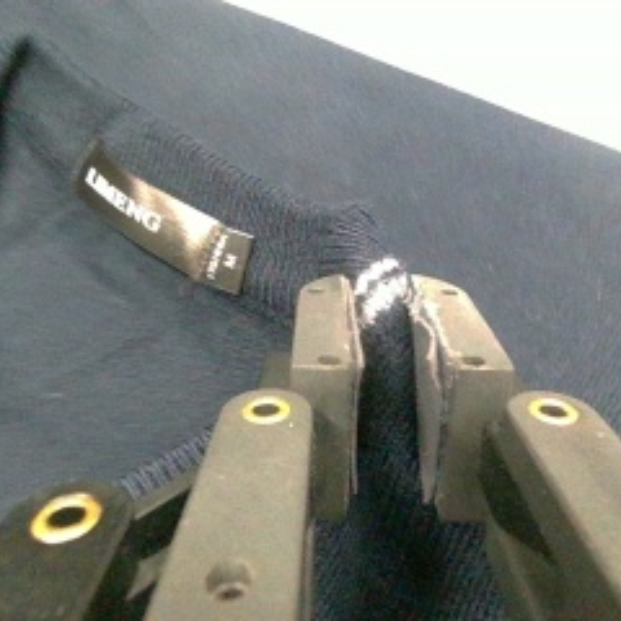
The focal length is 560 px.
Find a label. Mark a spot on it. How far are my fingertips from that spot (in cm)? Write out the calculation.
Where the fingertips would meet: at (377, 342), depth ≈ 11.2 cm
Label: at (166, 226), depth ≈ 15.7 cm
Ahead = object depth − fingertip depth = 15.7 − 11.2 = 4.5 cm
Right of the fingertips ≈ -5.5 cm
Down from the fingertips ≈ -3.0 cm
Distance = √(ahead² + right² + down²) = √(4.5² + (-5.5)² + (-3.0)²) = 7.7 cm
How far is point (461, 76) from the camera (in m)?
0.244
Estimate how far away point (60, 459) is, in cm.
12.9
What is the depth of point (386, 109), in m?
0.208
